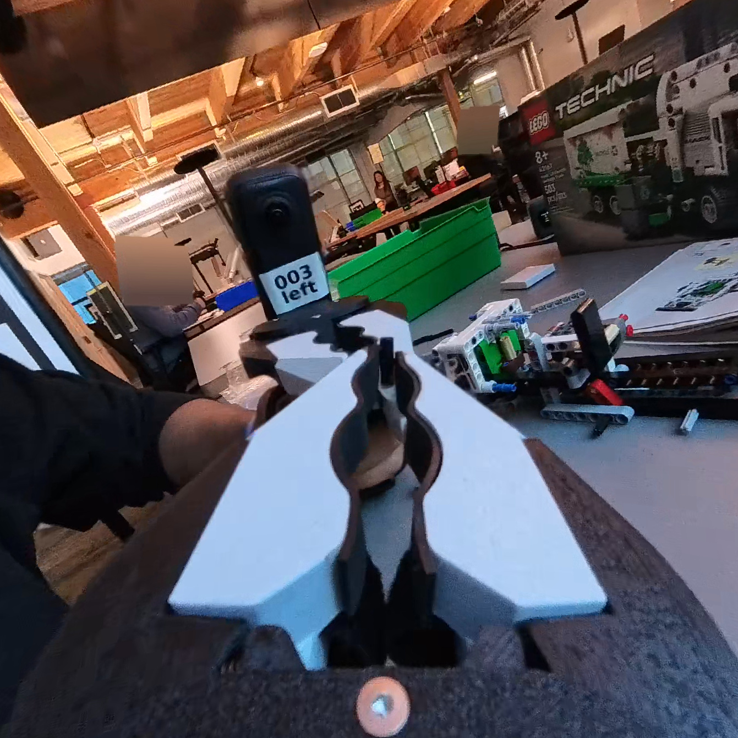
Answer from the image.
Operator: what depth is the half-built truck at (634, 365) at
Robot: approximately 25.7 cm
Operator: Estimate the camera's range to the surface at (209, 497).
Robot: approximately 8.1 cm
Operator: Now determine: the surface at (140, 70) or the surface at (426, 686), which is farther from the camera?
Robot: the surface at (140, 70)
Operator: I want to know how far the surface at (258, 474) is from the camera.
Robot: approximately 8.6 cm
